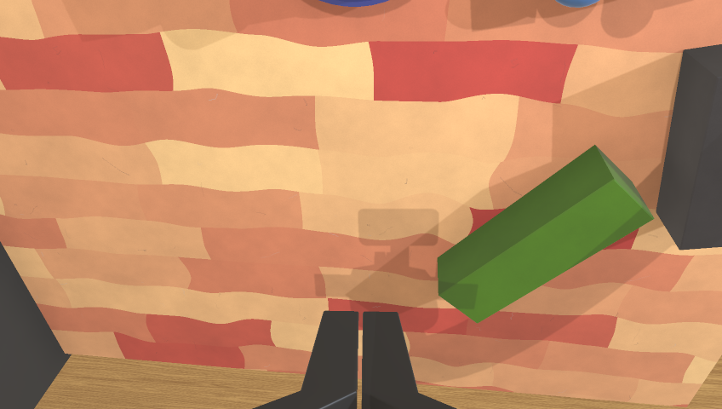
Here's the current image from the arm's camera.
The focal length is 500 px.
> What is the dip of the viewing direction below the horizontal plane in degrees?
around 53°
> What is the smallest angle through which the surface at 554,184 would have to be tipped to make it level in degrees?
around 90°
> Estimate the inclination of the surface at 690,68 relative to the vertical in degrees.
around 0°
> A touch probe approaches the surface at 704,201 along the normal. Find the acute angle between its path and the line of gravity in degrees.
around 0°
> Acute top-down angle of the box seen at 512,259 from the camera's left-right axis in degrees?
around 50°
